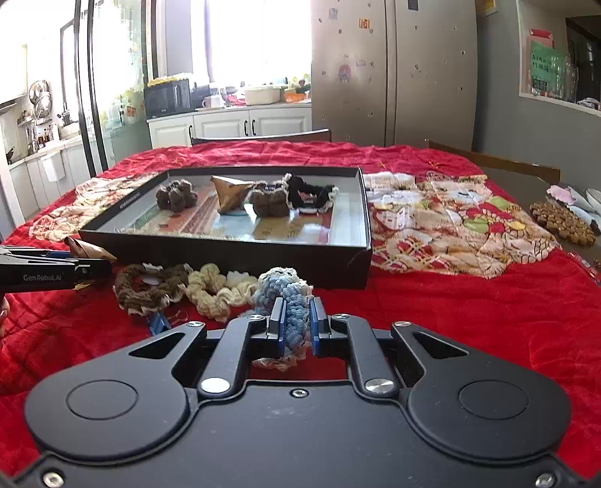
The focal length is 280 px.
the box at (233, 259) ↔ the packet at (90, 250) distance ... 5.7 inches
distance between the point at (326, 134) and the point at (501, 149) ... 39.0 inches
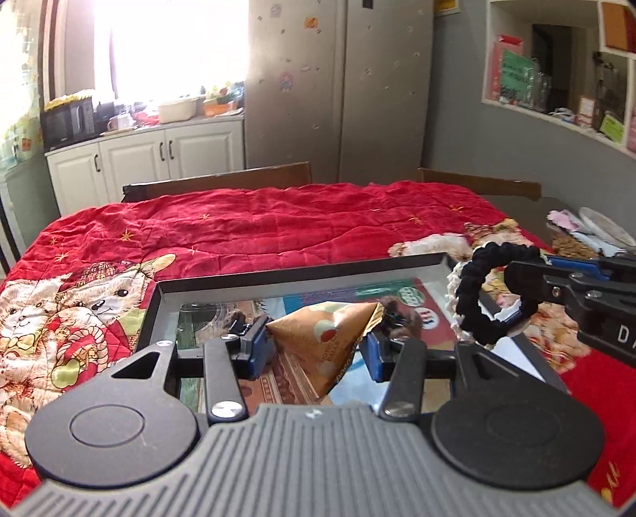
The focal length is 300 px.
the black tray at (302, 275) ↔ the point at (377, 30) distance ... 53.4 inches
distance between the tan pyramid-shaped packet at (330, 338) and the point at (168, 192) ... 25.0 inches
